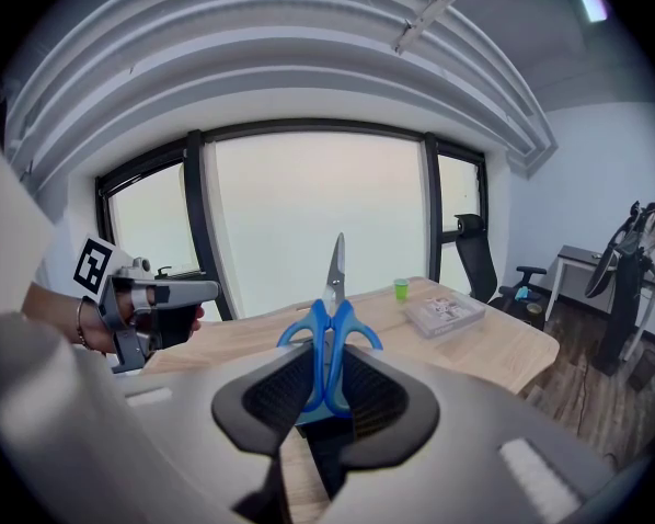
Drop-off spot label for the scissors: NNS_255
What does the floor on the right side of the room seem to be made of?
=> It seems to be made of wood or wood-look planks.
distance camera point (474, 235)
(in inches) Leave out the unit.
=> 39.2
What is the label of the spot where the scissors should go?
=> NNS_255
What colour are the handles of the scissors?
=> Blue
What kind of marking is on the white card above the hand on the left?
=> A black and white square marker
